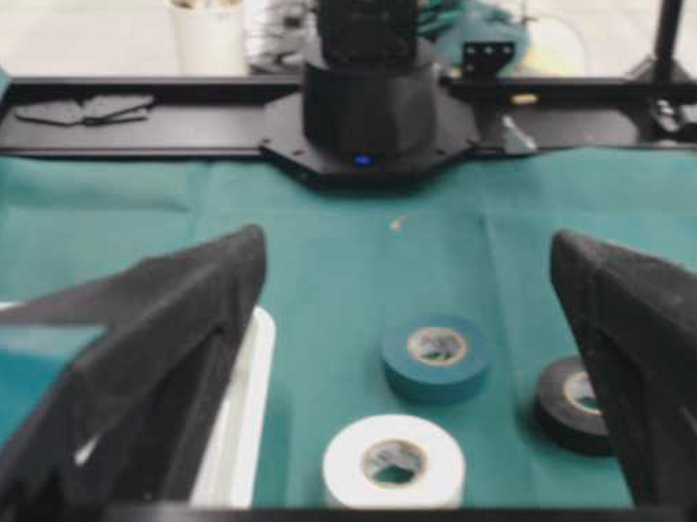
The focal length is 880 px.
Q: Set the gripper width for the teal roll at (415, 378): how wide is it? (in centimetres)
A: Something like 6.9 centimetres.
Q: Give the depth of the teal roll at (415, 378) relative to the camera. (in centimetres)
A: About 54.3 centimetres.
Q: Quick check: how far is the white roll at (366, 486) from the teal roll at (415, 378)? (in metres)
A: Best guess: 0.091 metres.
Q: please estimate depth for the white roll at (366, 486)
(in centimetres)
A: Somewhere near 46.7 centimetres.
